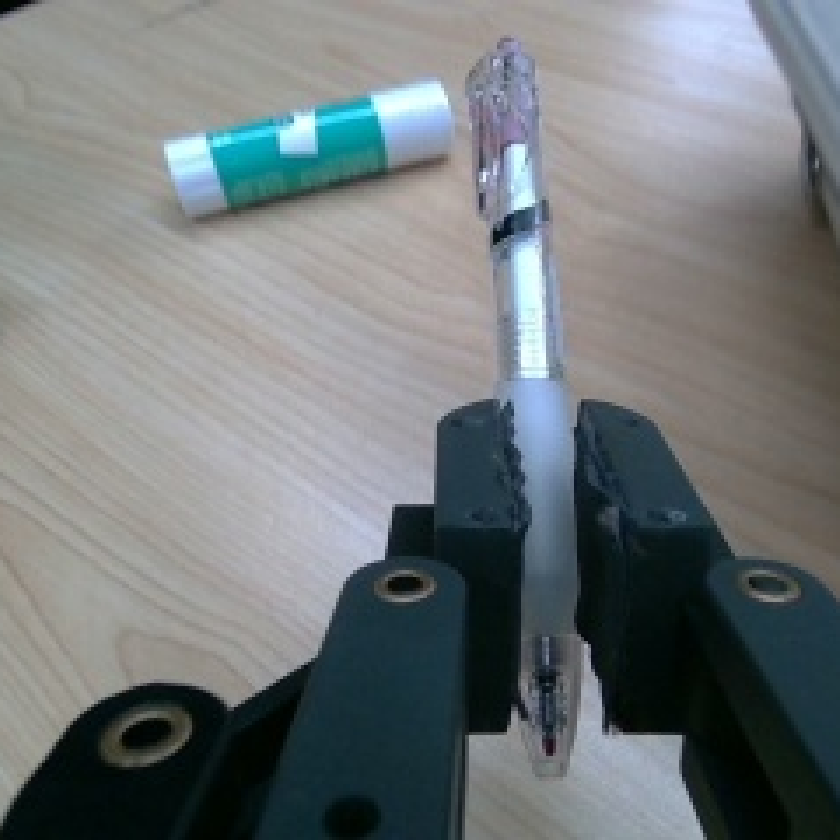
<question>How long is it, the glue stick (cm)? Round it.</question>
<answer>It's about 9 cm long.</answer>
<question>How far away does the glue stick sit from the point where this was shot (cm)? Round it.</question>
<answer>Close to 25 cm.</answer>
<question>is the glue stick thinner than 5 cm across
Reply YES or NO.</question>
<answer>YES.</answer>
